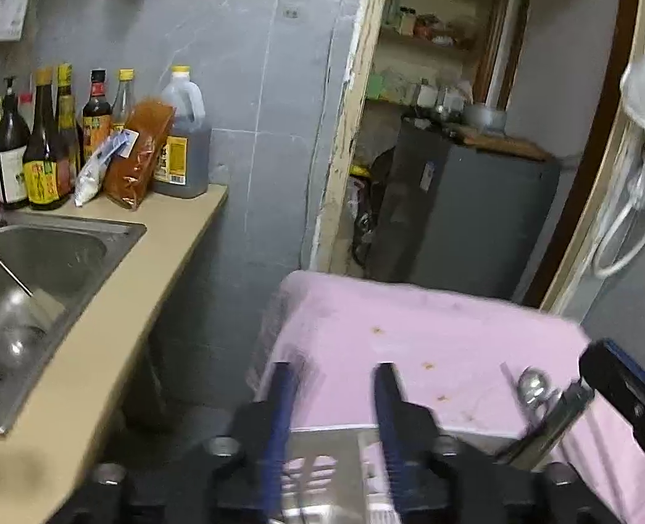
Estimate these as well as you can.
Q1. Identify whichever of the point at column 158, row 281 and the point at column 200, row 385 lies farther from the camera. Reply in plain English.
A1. The point at column 200, row 385, by depth.

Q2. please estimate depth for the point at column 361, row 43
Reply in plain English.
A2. I'd estimate 0.646 m.

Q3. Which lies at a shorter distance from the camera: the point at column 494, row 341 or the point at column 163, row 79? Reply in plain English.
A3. Looks like the point at column 494, row 341.

